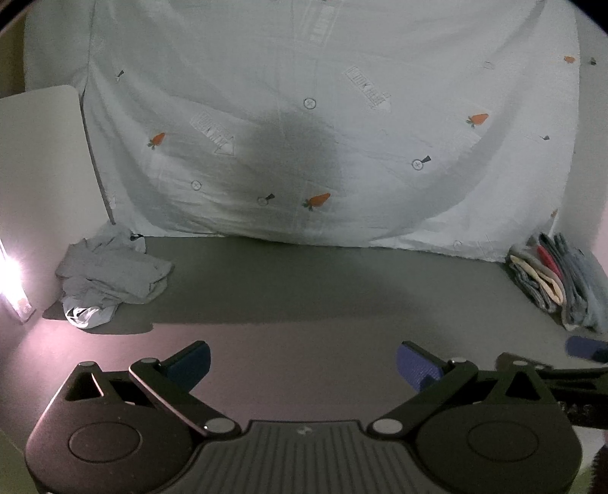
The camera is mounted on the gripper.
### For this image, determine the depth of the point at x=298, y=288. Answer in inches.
Around 22.4in.

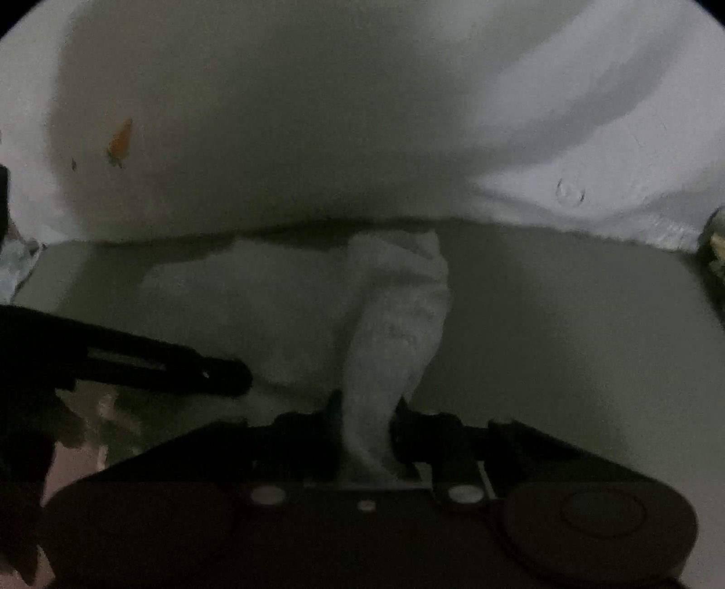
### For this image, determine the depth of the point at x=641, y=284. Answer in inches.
Around 9.0in.

